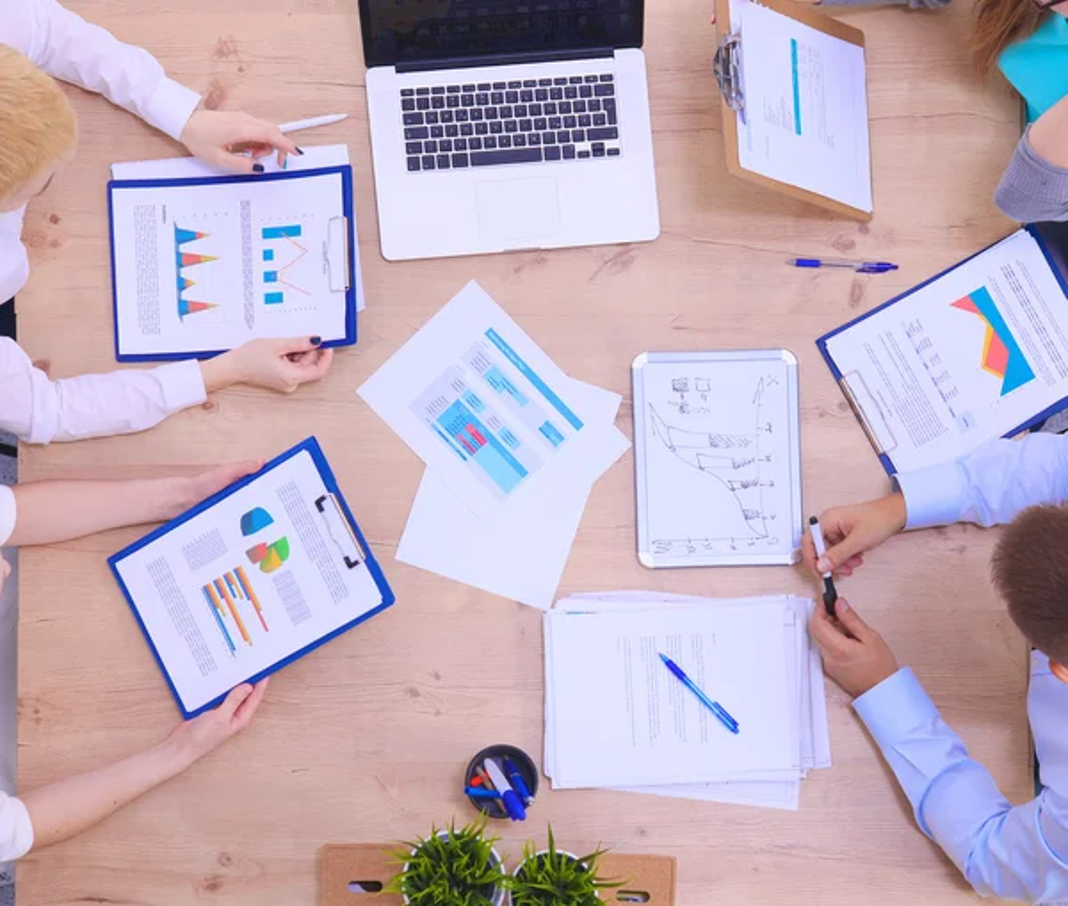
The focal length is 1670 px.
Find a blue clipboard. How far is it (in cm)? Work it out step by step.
Pixel: (210, 502)
Edges: (143, 634), (349, 513)
Span in pixels = √((349 - 143)² + (634 - 513)²) = 239 px
Real span ≈ 30.0 cm
Distance = focal length × real span / span in pixels = 1670 × 30.0 / 239 = 209.6 cm
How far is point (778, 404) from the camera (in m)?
2.129
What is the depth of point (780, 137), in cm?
210.7
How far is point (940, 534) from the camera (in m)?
2.110
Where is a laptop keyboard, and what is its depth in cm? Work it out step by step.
Pixel: (509, 121)
Edges: (404, 130), (618, 116)
Span in pixels = √((618 - 404)² + (130 - 116)²) = 214 px
Real span ≈ 27.5 cm
Distance = focal length × real span / span in pixels = 1670 × 27.5 / 214 = 214.6 cm
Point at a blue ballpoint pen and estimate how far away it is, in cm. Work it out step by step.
Pixel: (844, 264)
Edges: (787, 260), (896, 269)
Span in pixels = √((896 - 787)² + (269 - 260)²) = 109 px
Real span ≈ 14.0 cm
Distance = focal length × real span / span in pixels = 1670 × 14.0 / 109 = 214.5 cm
